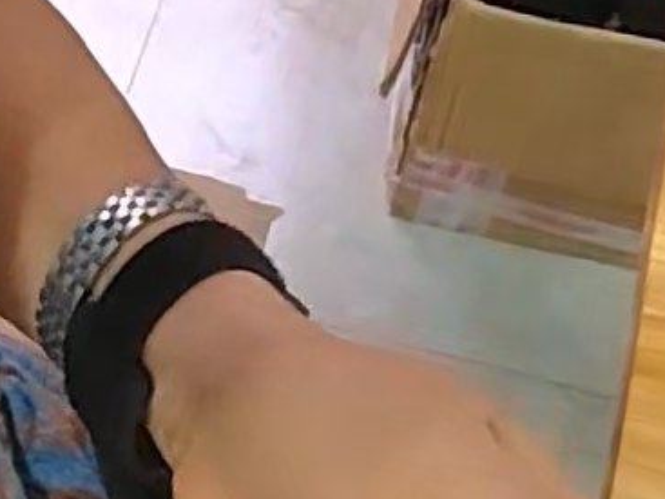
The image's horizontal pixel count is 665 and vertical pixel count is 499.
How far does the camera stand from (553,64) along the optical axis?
970 millimetres

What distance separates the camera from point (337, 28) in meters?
1.39

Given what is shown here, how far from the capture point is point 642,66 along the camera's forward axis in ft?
3.04

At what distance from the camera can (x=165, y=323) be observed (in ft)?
0.85

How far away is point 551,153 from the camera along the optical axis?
1063mm

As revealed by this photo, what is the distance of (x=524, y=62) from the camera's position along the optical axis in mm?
981

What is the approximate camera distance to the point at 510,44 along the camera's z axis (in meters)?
0.96
